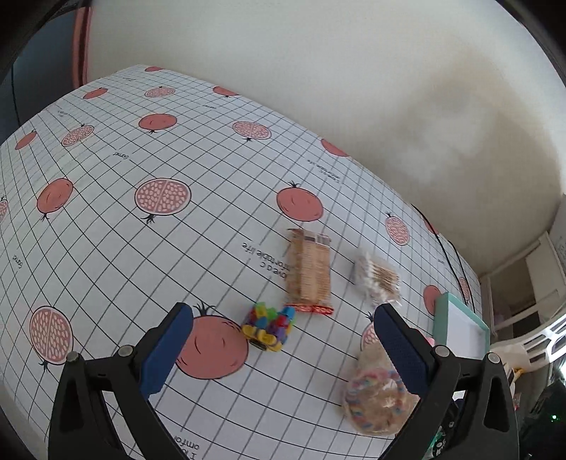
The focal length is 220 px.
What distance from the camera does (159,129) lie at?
0.936ft

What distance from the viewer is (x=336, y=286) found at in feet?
0.840

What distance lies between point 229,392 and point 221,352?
3.9 centimetres

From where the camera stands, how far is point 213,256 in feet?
0.724

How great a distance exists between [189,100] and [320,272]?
0.427 metres

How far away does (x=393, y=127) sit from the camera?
0.401m

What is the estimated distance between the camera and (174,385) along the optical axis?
0.471 ft

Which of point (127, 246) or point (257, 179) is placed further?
point (257, 179)

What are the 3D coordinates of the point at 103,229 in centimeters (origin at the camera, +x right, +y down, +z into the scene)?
(-20.1, -1.6, 18.3)

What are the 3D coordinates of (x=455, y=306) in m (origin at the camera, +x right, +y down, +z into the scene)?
(0.333, 0.121, 0.305)

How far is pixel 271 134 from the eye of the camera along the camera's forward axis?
37.3 cm

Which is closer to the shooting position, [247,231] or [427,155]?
[247,231]

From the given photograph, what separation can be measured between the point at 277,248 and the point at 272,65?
466 millimetres

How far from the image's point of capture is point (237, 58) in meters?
0.408

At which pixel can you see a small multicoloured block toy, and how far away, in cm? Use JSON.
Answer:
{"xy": [268, 327], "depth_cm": 17.0}

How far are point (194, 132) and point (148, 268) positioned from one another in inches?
9.57

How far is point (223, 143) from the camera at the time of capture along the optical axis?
0.316 m

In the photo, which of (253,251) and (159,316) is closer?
(159,316)

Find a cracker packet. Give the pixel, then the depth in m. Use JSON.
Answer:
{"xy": [309, 272], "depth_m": 0.223}
